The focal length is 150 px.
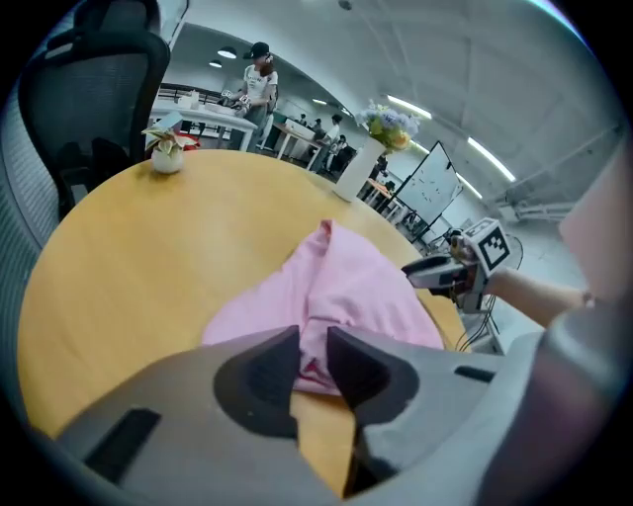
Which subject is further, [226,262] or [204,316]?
[226,262]

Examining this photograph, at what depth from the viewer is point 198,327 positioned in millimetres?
97

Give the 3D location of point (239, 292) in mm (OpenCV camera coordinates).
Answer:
(-74, 40, 138)

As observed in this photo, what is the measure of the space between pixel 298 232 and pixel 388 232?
1.422ft

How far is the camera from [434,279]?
21.0 centimetres

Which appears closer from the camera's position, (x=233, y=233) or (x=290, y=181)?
(x=233, y=233)

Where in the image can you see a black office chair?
(99,89)

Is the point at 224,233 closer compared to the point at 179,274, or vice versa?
the point at 179,274

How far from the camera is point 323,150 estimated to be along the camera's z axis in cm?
308.3

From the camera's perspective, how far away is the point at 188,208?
170mm

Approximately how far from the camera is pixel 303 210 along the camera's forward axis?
32.1 centimetres

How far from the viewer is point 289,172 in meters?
0.469

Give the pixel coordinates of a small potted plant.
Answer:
(165,153)

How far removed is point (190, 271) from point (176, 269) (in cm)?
1.5

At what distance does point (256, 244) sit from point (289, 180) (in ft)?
0.992

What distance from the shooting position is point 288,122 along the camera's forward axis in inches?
108.68

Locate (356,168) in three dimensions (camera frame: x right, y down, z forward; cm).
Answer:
(15.1, -29.9, 47.4)

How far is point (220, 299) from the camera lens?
0.122 metres

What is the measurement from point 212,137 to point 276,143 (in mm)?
1483
